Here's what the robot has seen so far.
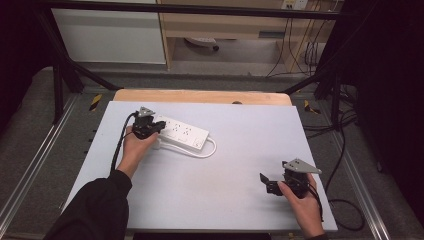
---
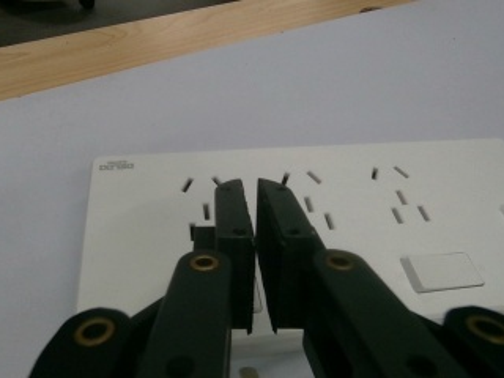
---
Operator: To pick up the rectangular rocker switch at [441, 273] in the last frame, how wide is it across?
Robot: 1.4 cm
